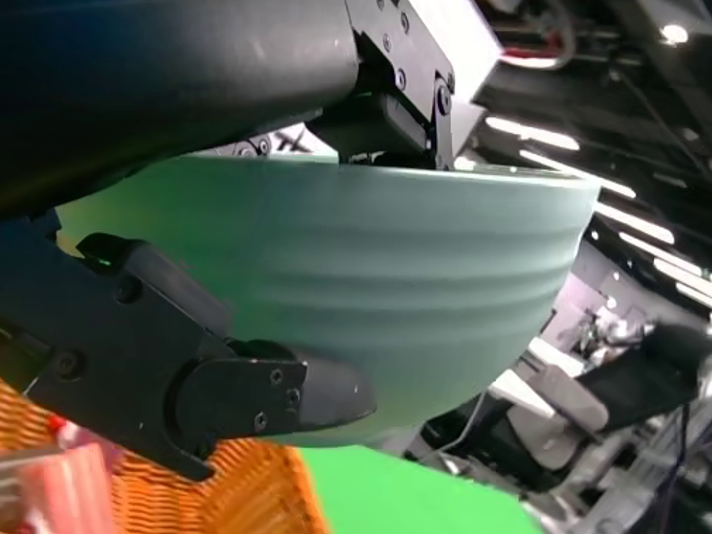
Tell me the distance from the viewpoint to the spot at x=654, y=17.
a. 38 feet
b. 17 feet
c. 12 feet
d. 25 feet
c
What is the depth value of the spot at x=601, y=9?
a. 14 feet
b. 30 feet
a
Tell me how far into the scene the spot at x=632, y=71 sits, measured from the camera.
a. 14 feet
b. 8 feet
a
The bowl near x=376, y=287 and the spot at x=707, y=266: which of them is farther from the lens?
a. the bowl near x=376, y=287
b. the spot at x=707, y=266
b
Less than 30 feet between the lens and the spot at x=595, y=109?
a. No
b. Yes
b
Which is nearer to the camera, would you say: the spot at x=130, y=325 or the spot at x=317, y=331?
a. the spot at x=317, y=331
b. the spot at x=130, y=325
b
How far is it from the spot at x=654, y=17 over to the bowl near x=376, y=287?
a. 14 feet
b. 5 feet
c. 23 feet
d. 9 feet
a
